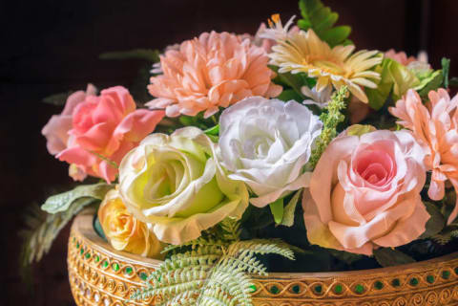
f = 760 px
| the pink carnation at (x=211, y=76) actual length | 9.9cm |
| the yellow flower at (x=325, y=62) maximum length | 9.6cm |
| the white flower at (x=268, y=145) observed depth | 53.8cm |
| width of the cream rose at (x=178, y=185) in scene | 9.2cm |
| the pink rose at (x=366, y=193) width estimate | 8.6cm |
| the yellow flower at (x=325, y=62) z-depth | 66.5cm |
